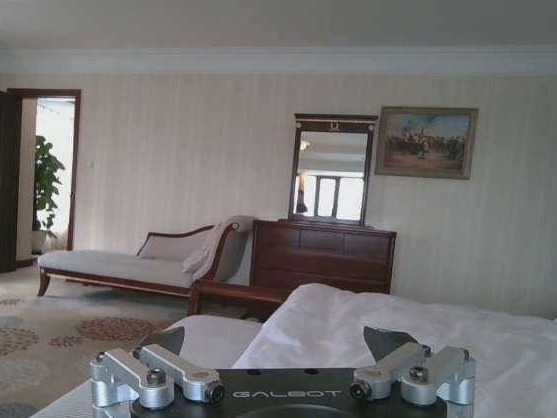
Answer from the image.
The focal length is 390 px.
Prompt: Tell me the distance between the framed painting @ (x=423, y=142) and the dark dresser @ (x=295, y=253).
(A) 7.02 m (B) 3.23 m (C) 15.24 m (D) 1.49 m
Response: D

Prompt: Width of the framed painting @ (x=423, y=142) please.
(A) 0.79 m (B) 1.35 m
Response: A

